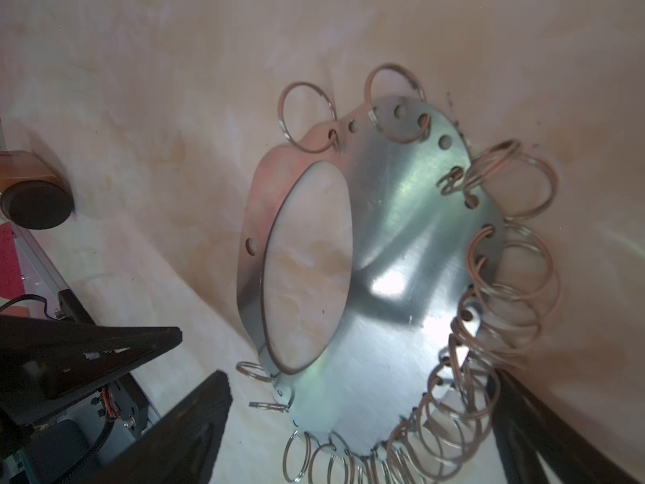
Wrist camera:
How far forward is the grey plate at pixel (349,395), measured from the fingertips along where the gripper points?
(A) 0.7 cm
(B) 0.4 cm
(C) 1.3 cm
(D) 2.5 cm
D
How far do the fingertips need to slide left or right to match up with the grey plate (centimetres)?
left 0.3 cm
